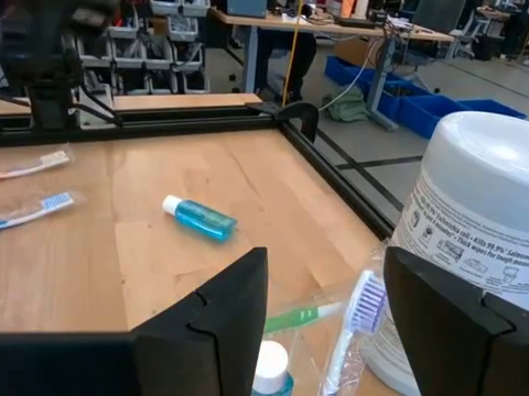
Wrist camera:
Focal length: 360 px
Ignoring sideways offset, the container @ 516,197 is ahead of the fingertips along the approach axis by 2.9 in.
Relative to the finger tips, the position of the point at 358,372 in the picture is lower.
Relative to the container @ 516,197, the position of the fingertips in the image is lower.
